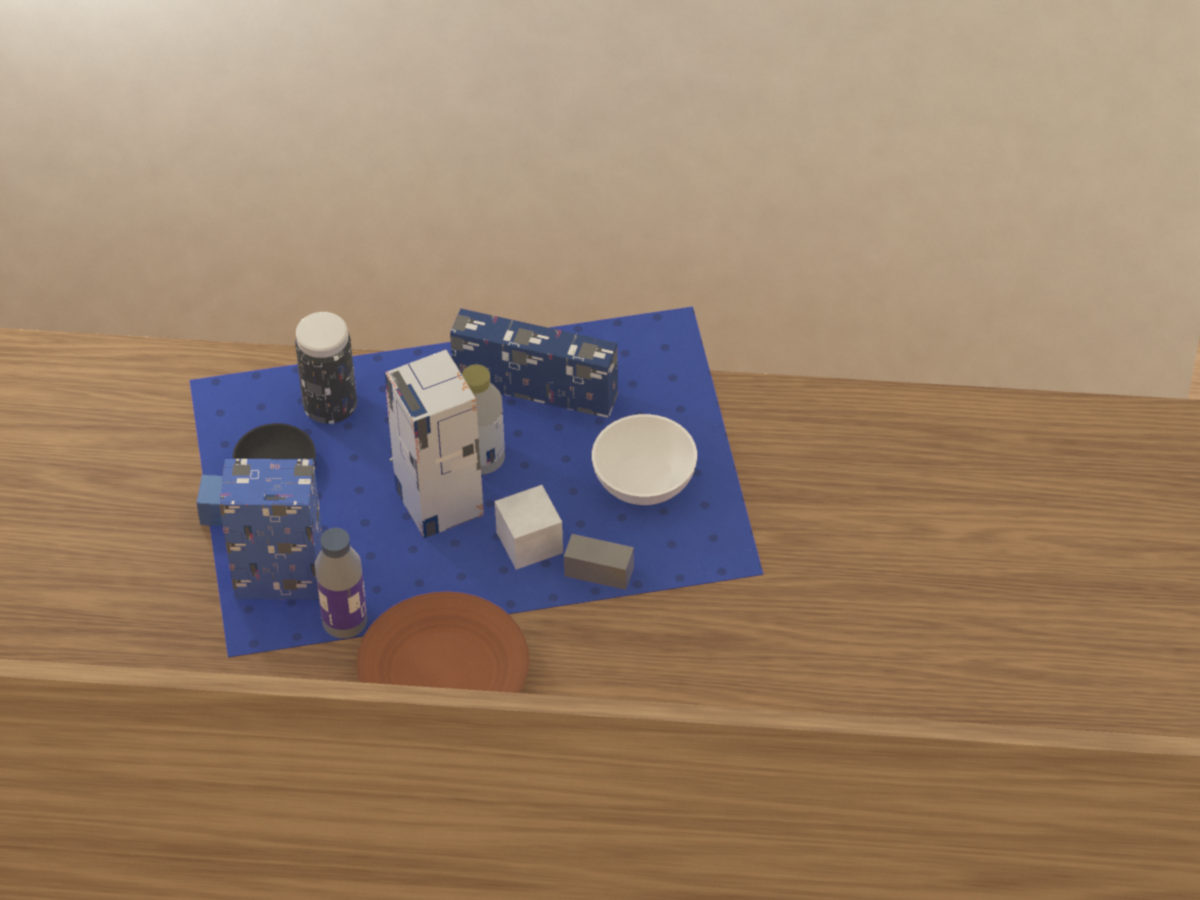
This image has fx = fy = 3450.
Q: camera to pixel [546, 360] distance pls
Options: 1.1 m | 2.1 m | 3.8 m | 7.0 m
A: 3.8 m
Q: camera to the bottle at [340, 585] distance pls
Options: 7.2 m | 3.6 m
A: 3.6 m
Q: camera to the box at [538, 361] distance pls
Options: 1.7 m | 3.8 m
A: 3.8 m
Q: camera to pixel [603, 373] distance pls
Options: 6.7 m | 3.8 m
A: 3.8 m
